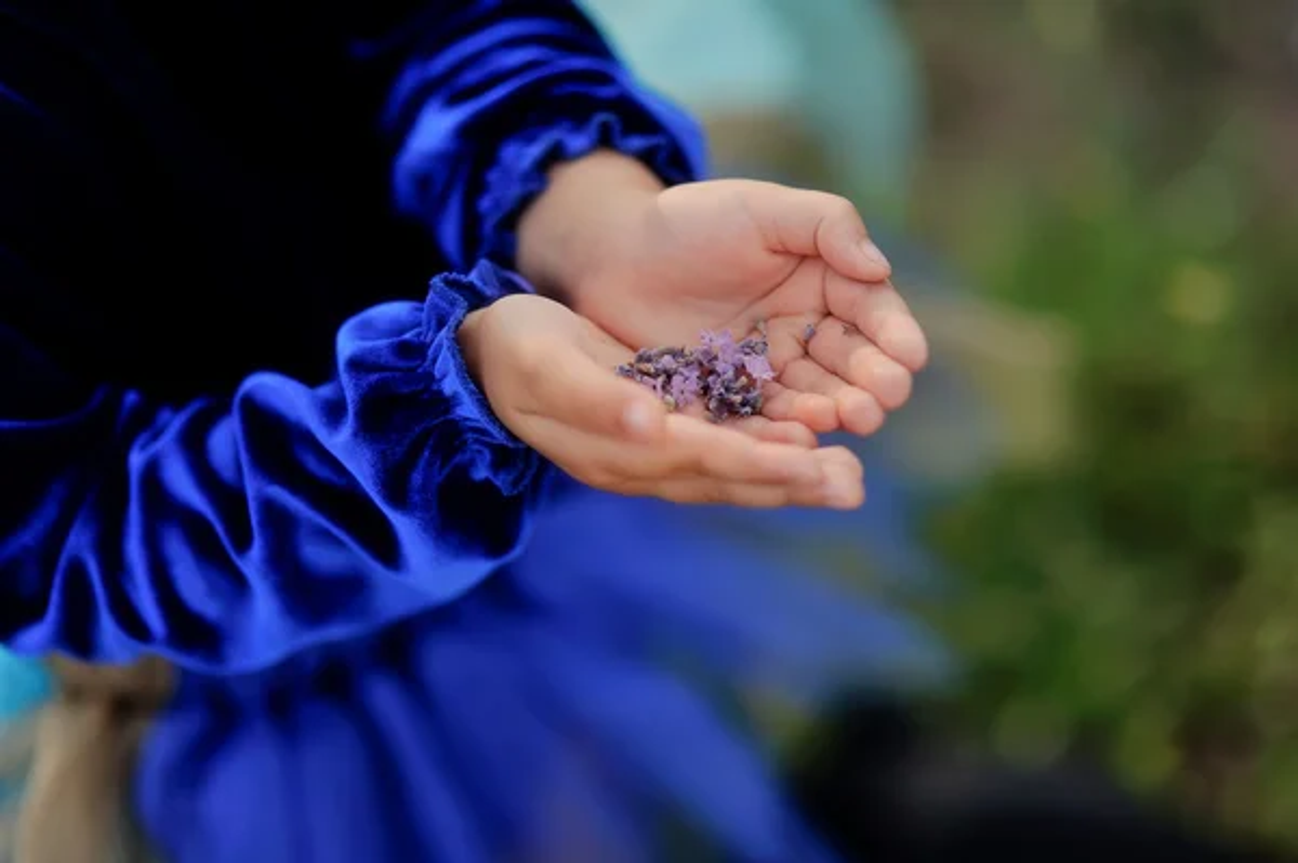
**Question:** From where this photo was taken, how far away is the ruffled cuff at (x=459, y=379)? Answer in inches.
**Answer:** 18.8in

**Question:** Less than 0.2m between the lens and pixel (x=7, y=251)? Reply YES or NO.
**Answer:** NO

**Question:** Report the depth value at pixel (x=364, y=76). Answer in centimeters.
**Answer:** 61.9cm

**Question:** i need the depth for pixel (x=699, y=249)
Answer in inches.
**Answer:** 19.7in

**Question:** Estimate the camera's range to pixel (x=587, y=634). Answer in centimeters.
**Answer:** 67.6cm

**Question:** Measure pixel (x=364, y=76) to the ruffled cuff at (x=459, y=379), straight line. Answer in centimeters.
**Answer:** 18.7cm

